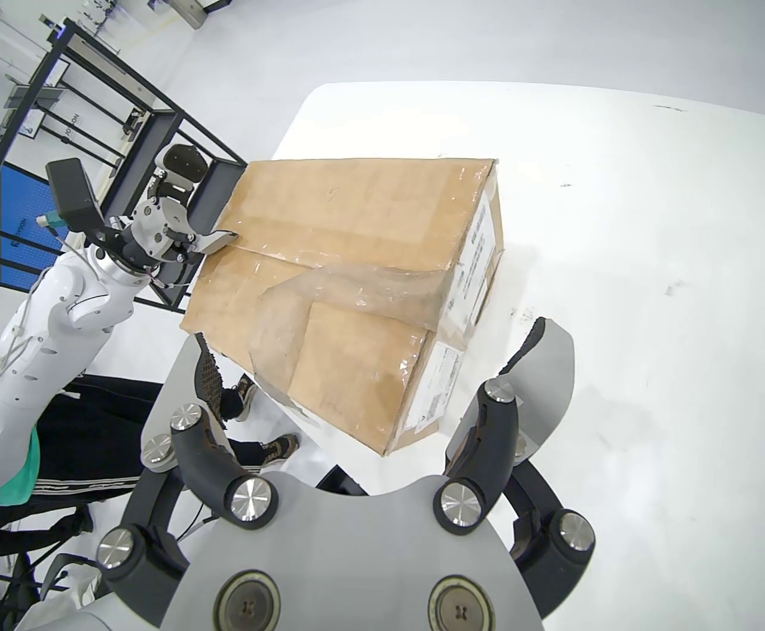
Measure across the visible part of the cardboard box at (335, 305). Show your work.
Physical span ≈ 24.2 cm
Edge pixels: (298, 409), (388, 159)
Span in the image = √((388 − 298)² + (409 − 159)²) = 266 px
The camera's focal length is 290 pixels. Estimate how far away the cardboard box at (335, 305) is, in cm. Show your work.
Depth = focal length × physical span / span in the image = 290 × 24.2 / 266 = 26.4 cm
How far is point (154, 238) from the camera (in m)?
0.339
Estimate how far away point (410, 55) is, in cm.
157.4
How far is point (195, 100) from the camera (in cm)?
275.7
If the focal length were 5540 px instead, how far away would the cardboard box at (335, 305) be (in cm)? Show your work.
Depth = focal length × physical span / span in the image = 5540 × 24.2 / 266 = 504.0 cm
